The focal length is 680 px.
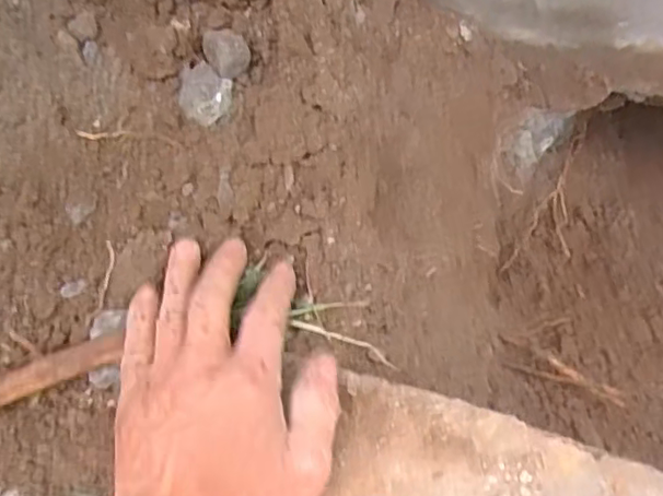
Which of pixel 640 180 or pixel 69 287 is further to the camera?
pixel 640 180

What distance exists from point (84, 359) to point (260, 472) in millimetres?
129

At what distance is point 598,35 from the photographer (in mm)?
462

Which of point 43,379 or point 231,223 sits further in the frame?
point 231,223

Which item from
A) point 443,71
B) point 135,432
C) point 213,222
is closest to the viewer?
point 135,432

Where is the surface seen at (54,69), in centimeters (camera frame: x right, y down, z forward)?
(-16.1, -10.4, 39.4)

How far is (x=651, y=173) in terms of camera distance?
2.330 ft

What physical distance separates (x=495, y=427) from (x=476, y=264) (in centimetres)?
22.3

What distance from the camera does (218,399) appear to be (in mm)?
309

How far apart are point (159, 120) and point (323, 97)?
0.332 ft

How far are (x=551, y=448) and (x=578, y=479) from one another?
0.02 m

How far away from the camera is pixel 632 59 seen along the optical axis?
474mm

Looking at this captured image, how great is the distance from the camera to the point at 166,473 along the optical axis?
29.7 cm

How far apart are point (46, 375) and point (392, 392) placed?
0.18 meters

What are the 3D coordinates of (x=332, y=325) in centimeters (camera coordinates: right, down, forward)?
(0.0, 4.4, 38.6)

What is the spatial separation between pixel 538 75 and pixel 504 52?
0.04 meters

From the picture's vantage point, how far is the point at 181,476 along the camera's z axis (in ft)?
0.96

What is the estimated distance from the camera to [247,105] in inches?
16.64

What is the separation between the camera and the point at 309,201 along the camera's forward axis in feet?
1.31

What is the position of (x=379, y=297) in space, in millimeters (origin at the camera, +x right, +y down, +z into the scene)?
(29, 30, 407)

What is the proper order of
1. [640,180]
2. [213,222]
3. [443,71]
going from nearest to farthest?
[213,222], [443,71], [640,180]

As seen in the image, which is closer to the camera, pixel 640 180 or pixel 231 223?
pixel 231 223

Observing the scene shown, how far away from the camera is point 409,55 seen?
476 millimetres
